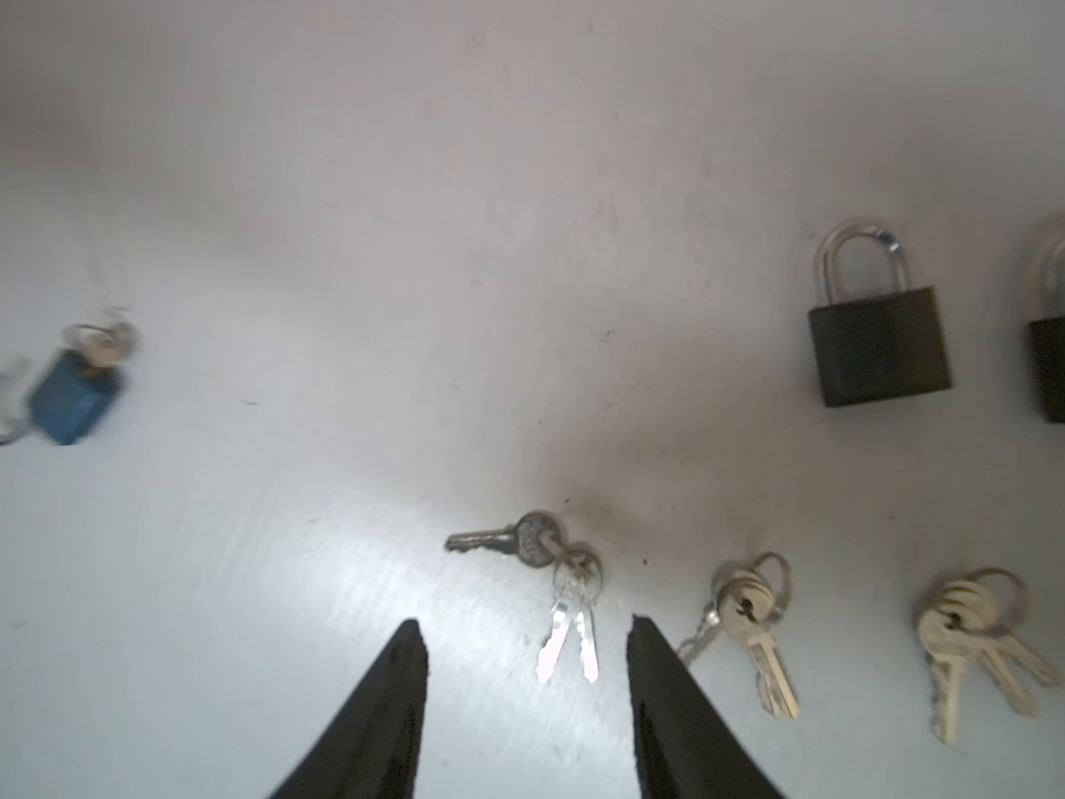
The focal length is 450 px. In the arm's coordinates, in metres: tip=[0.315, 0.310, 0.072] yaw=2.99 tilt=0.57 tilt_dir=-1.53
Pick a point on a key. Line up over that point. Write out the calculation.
Key: at (518, 539)
Going straight down, the gripper lands at: (543, 567)
Offset right in the picture ≈ -0.008 m
Offset up in the picture ≈ 0.008 m
Picture right, in the arm's axes = (cos(yaw), sin(yaw)) = (cos(2.99), sin(2.99)) = (-0.989, 0.151)
Picture up, in the arm's axes = (-sin(yaw), cos(yaw)) = (-0.151, -0.989)
Move = offset right × picture right + offset up × picture up = -0.008 × (-0.989, 0.151) + 0.008 × (-0.151, -0.989) = (0.007, -0.009) m
Goal = tip + move = (0.315, 0.310) + (0.007, -0.009) = (0.322, 0.301) m
Length of the move = √(0.007² + (-0.009)²) = 0.011 m
Already lined up (within 0.02 m)? 0.011 < 0.02, so yes
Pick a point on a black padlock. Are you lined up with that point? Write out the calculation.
Black padlock: at (878, 337)
Going straight down, the gripper lands at: (543, 567)
Offset right in the picture ≈ 0.099 m
Offset up in the picture ≈ 0.068 m
Picture right, in the arm's axes = (cos(yaw), sin(yaw)) = (cos(2.99), sin(2.99)) = (-0.989, 0.151)
Picture up, in the arm's axes = (-sin(yaw), cos(yaw)) = (-0.151, -0.989)
Move = offset right × picture right + offset up × picture up = 0.099 × (-0.989, 0.151) + 0.068 × (-0.151, -0.989) = (-0.108, -0.052) m
Goal = tip + move = (0.315, 0.310) + (-0.108, -0.052) = (0.207, 0.258) m
Length of the move = √((-0.108)² + (-0.052)²) = 0.120 m
Lined up (within 0.02 m)? 0.120 ≥ 0.02, so no
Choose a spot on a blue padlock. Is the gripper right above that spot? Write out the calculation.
Blue padlock: at (79, 387)
Going straight down, the gripper lands at: (543, 567)
Offset right in the picture ≈ -0.169 m
Offset up in the picture ≈ 0.057 m
Picture right, in the arm's axes = (cos(yaw), sin(yaw)) = (cos(2.99), sin(2.99)) = (-0.989, 0.151)
Picture up, in the arm's axes = (-sin(yaw), cos(yaw)) = (-0.151, -0.989)
Move = offset right × picture right + offset up × picture up = -0.169 × (-0.989, 0.151) + 0.057 × (-0.151, -0.989) = (0.159, -0.082) m
Goal = tip + move = (0.315, 0.310) + (0.159, -0.082) = (0.474, 0.228) m
Length of the move = √(0.159² + (-0.082)²) = 0.179 m
Lined up (within 0.02 m)? 0.179 ≥ 0.02, so no
